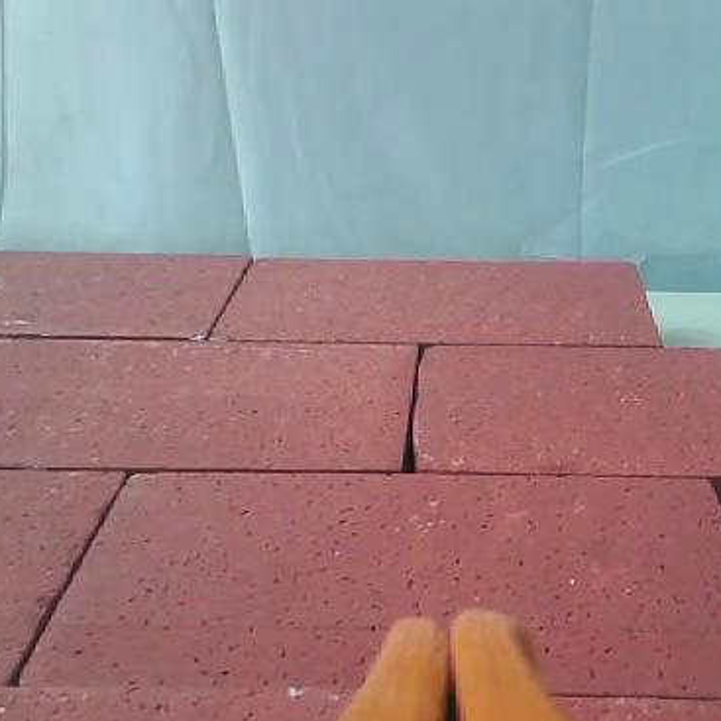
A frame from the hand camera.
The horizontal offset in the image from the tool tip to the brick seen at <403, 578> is 17 millimeters to the left.
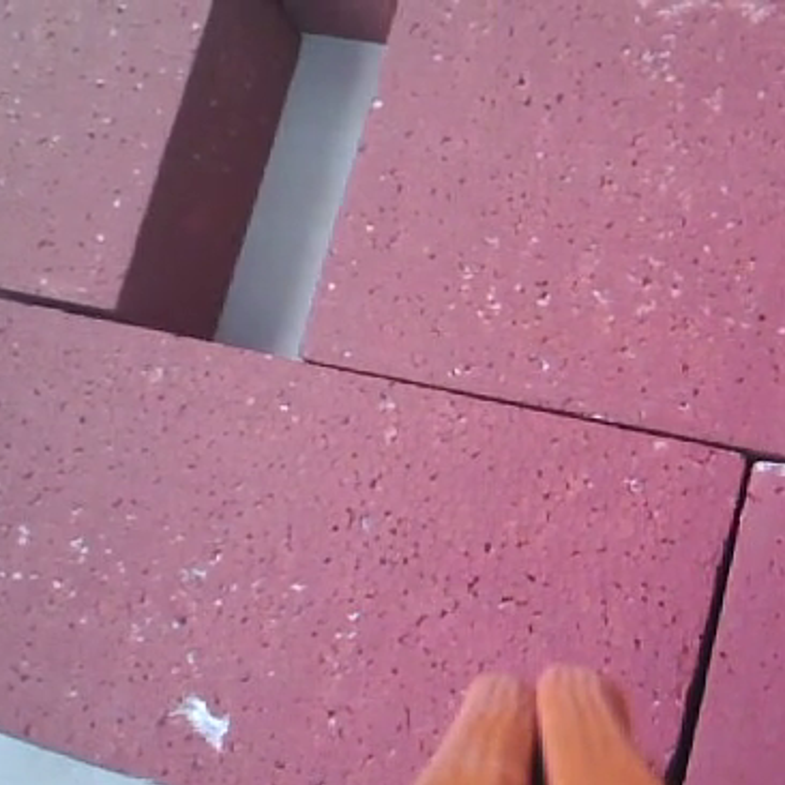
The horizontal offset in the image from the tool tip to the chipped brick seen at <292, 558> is 66 millimeters to the left.
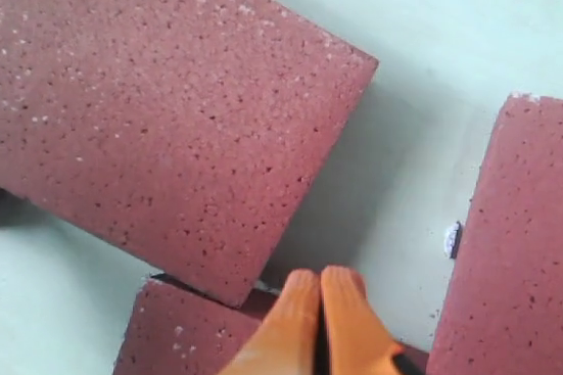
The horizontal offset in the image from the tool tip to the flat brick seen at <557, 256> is 86 millimeters to the right.
